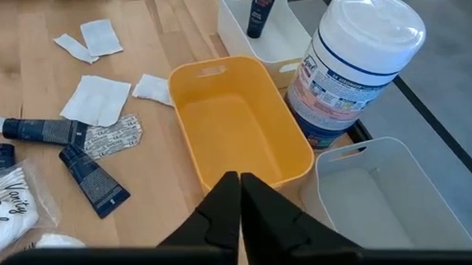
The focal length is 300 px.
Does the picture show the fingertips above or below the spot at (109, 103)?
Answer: below
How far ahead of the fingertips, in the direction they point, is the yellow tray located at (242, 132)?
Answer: 34.6 cm
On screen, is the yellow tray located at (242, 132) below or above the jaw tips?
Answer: above
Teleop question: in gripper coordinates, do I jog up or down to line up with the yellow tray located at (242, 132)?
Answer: down
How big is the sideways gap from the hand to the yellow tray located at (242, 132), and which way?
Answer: 3.5 cm to the right
